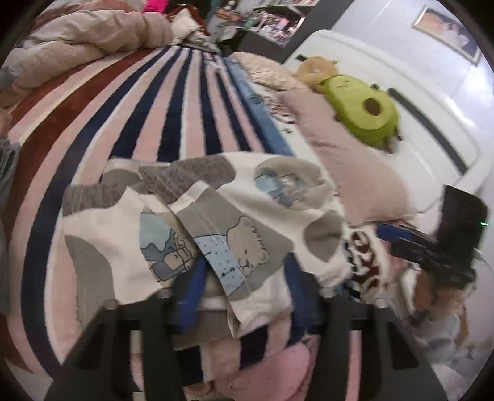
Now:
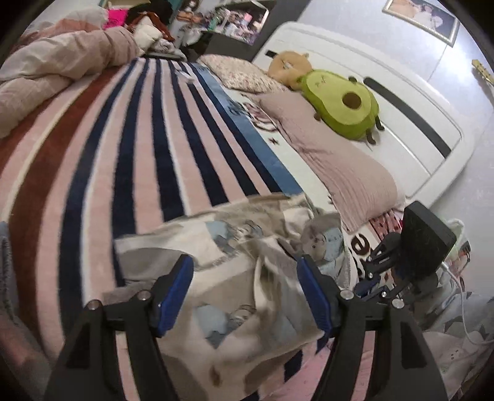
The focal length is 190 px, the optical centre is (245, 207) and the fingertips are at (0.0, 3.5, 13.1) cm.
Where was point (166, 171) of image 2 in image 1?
[172, 129]
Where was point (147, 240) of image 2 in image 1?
[134, 164]
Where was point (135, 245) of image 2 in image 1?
[122, 166]
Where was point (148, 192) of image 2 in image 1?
[151, 141]
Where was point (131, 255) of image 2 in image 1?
[116, 172]
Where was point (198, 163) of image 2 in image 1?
[205, 129]
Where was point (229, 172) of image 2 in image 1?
[233, 142]
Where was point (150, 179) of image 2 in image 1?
[155, 132]
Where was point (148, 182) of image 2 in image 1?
[153, 134]
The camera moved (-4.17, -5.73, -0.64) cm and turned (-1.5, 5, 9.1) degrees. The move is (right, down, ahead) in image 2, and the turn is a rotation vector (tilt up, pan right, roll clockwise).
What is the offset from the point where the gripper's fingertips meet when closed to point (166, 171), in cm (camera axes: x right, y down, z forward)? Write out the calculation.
In image 1: (172, 129)
Lens distortion: too large to triangulate
Depth by eye ≈ 26.6 cm
Right of the camera ≈ -12.0 cm
Down from the camera ≈ -5.4 cm
Offset = (right, down, depth) - fingertips = (-12.0, -5.4, 26.6) - (0.0, 3.5, 13.1) = (-12.0, -8.9, 13.5) cm
If I closed now, would that point be between the fingertips? no
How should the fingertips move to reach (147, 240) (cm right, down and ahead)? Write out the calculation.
In image 1: (134, 164)
Lens distortion: too large to triangulate
Depth by eye ≈ 16.2 cm
Right of the camera ≈ -9.4 cm
Down from the camera ≈ 3.1 cm
Offset = (right, down, depth) - fingertips = (-9.4, 3.1, 16.2) - (0.0, 3.5, 13.1) = (-9.4, -0.4, 3.1) cm
If I closed now, would that point be between the fingertips? no
